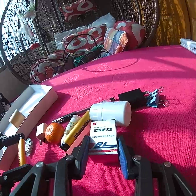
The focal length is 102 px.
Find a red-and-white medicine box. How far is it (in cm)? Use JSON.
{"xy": [103, 137], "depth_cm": 11.3}
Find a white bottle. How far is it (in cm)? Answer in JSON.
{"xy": [110, 113], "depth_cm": 13.2}
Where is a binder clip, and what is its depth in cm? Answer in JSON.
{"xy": [153, 99], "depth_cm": 14.7}
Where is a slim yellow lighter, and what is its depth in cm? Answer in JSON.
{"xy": [75, 130], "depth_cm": 15.1}
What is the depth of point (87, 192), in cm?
10.1
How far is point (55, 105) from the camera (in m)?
0.253
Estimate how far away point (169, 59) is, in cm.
23.5
